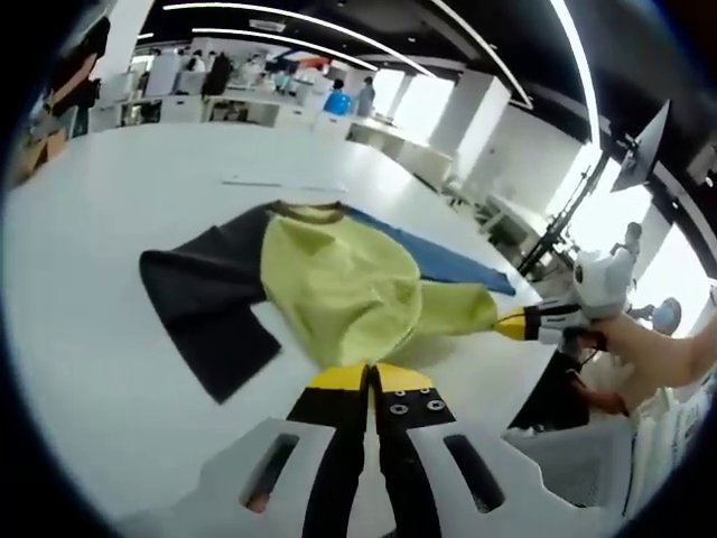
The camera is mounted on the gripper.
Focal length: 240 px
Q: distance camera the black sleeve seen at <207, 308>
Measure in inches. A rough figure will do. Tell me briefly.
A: The black sleeve seen at <207, 308> appears at a camera distance of 8 in.
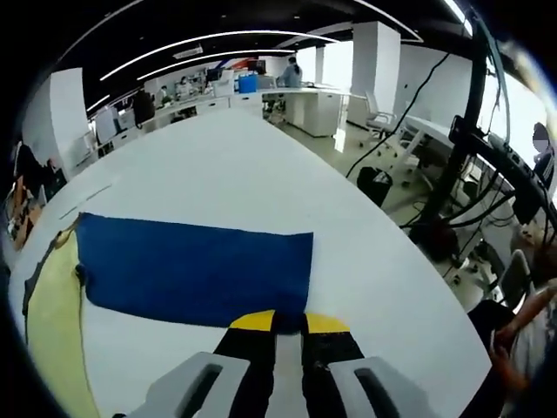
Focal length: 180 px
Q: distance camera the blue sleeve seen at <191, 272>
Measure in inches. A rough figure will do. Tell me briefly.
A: The blue sleeve seen at <191, 272> appears at a camera distance of 6 in.
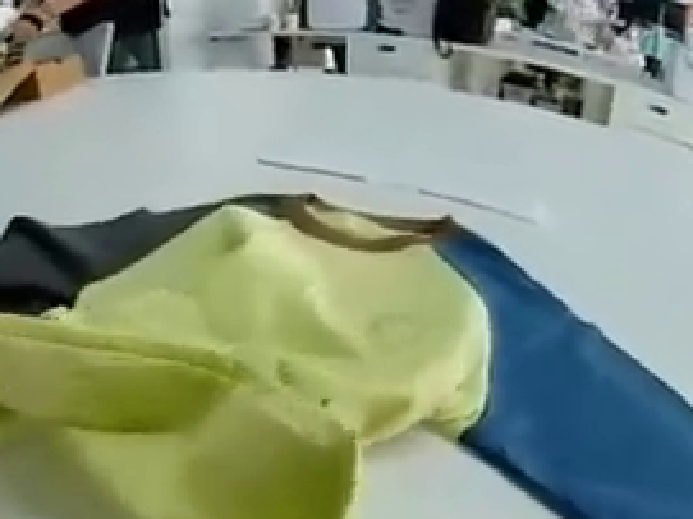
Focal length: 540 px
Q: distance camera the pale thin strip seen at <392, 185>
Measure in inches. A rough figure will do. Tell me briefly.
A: The pale thin strip seen at <392, 185> appears at a camera distance of 20 in.
